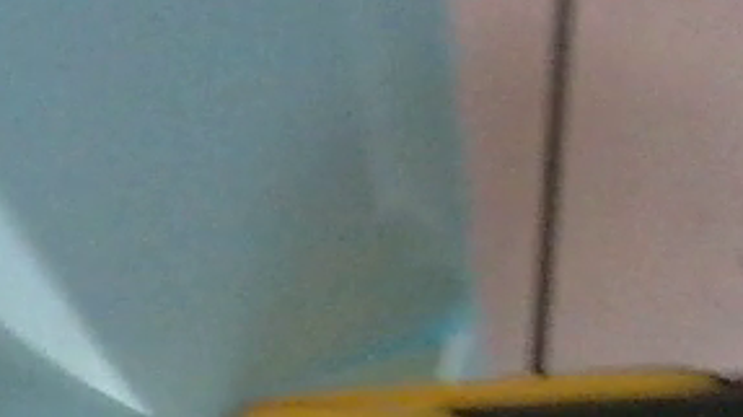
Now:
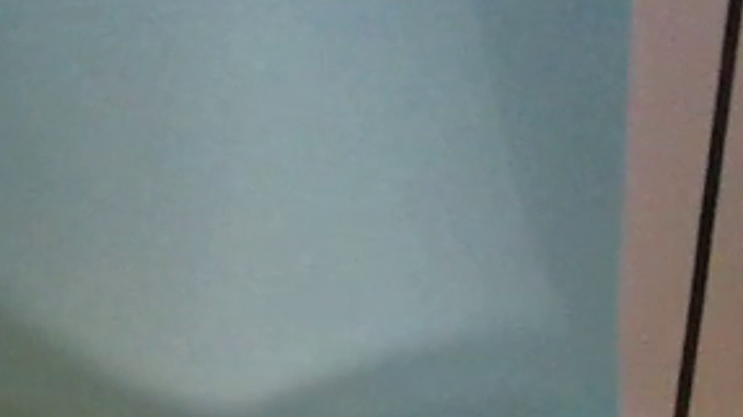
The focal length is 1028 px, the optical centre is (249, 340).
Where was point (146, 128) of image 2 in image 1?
[32, 119]
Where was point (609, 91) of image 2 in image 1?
[449, 60]
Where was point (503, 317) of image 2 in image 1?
[365, 260]
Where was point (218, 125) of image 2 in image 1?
[95, 113]
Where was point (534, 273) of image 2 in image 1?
[391, 221]
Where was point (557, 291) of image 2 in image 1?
[414, 235]
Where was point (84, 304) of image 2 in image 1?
out of view
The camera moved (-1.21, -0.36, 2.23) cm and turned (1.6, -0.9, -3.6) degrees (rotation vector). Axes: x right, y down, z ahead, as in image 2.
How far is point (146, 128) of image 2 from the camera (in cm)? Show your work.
Match in image 1: (32, 119)
Lens distortion: small
Without the rotation = (32, 119) rotated by (-1.6, 0.9, 3.6) degrees = (63, 137)
Shift in x = 63 − 146 = -83 px
Pixels from centre = 63 − 249 = -186 px
Depth = (focal length × move right − pixels from centre × move ahead) ÷ shift = (1028 × (-1.21) − (-186) × 2.23) ÷ (-83) = (-1243.88 − (-414.78)) ÷ (-83) = -829.1 ÷ (-83) = 10.0 cm
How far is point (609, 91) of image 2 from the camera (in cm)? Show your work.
Match in image 1: (449, 60)
Lens distortion: small
Without the rotation = (449, 60) rotated by (-1.6, 0.9, 3.6) degrees = (481, 103)
Shift in x = 481 − 609 = -128 px
Pixels from centre = 481 − 249 = 232 px
Depth = (focal length × move right − pixels from centre × move ahead) ÷ shift = (1028 × (-1.21) − 232 × 2.23) ÷ (-128) = (-1243.88 − 517.36) ÷ (-128) = -1761.24 ÷ (-128) = 13.8 cm
